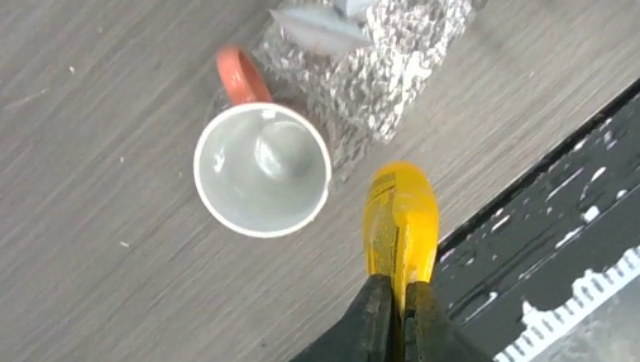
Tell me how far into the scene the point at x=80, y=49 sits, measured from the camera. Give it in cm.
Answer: about 44.0 cm
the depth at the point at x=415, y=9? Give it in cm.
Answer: about 33.1 cm
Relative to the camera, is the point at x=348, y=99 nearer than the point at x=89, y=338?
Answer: yes
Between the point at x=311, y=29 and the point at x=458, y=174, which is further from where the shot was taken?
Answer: the point at x=458, y=174
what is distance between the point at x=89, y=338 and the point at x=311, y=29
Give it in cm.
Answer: about 35.2 cm
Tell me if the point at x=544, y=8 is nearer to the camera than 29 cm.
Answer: no
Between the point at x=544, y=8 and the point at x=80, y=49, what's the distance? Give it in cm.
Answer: about 34.8 cm
